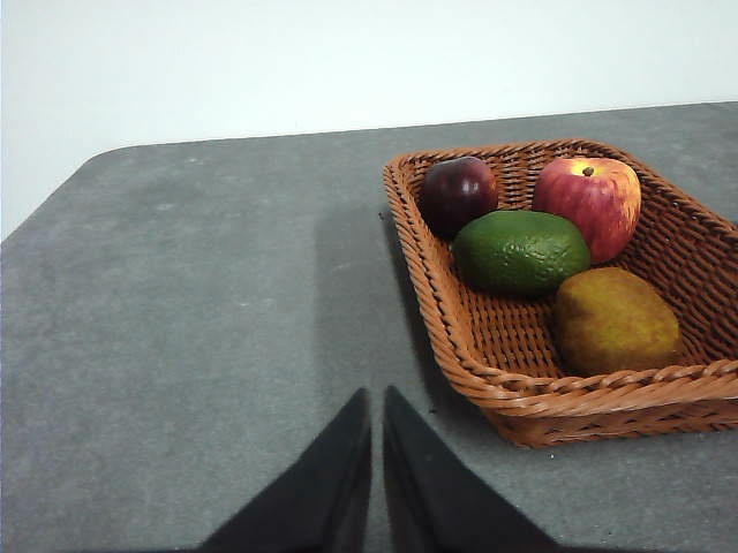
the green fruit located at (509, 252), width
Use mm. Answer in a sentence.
Side to side, the width of the green fruit located at (509, 252) is about 54 millimeters.
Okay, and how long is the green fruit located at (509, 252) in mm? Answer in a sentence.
The maximum extent of the green fruit located at (509, 252) is roughly 84 millimeters.
